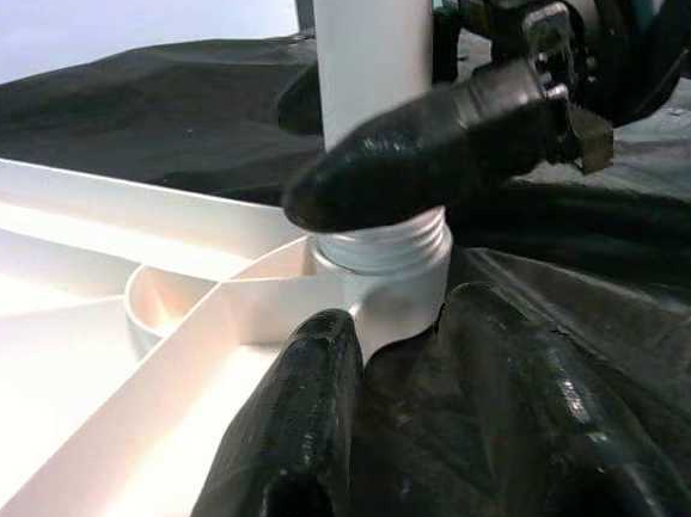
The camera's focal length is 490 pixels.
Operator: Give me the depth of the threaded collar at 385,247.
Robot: 14.5 centimetres
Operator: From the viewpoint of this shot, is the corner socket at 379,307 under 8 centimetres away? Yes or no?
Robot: no
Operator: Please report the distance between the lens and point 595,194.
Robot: 21.7 centimetres
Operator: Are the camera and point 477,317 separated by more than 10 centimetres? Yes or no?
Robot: no
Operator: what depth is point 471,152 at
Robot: 11.0 centimetres
